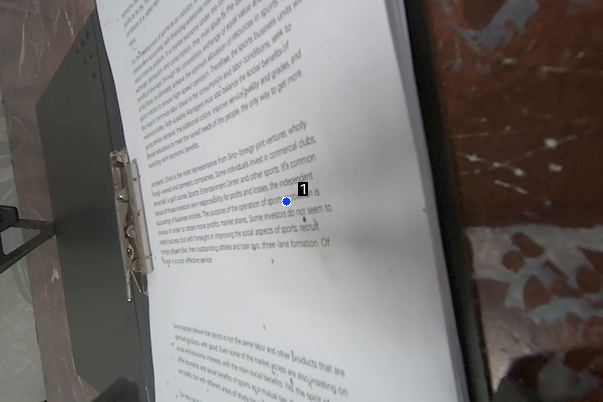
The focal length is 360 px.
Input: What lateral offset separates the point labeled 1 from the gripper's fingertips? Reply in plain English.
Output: I'd say 9 millimeters to the left.
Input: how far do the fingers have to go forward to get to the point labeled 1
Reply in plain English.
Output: That'd be 64 millimeters.
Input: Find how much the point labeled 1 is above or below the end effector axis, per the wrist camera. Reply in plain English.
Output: Should be 20 millimeters up.
